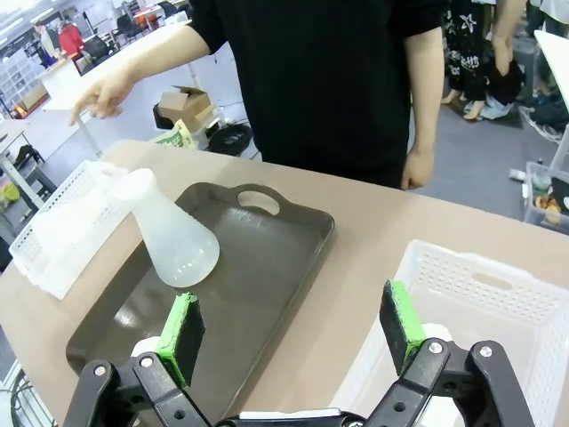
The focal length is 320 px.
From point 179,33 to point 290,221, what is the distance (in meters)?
0.42

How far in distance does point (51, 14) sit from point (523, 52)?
6.65 metres

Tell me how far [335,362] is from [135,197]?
300 millimetres

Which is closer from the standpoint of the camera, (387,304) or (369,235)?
(387,304)

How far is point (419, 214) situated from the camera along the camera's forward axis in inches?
17.93

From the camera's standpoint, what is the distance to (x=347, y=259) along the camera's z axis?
0.44 m

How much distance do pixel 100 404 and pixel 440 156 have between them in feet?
6.40

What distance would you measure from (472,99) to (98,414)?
7.715ft

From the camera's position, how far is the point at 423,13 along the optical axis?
0.38m

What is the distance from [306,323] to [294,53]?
0.40m

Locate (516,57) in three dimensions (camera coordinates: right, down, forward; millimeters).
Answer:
(1647, -1169, 1649)

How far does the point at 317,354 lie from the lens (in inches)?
14.18

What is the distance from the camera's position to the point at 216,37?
1.838 feet

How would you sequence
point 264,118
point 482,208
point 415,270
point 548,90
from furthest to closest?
point 548,90 → point 482,208 → point 264,118 → point 415,270

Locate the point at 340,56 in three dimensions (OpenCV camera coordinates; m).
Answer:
(0.084, -0.251, 0.441)

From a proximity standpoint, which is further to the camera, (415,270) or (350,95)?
(350,95)

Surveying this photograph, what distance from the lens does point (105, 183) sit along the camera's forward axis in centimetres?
67.1

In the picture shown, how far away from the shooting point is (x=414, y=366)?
0.264ft

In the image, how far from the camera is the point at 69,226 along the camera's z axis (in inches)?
22.10

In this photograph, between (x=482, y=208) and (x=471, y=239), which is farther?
(x=482, y=208)

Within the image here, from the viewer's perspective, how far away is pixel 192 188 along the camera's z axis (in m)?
0.56

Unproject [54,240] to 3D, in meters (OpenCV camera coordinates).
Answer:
(-0.459, 0.037, 0.528)

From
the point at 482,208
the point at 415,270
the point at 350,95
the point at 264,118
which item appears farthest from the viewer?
the point at 482,208
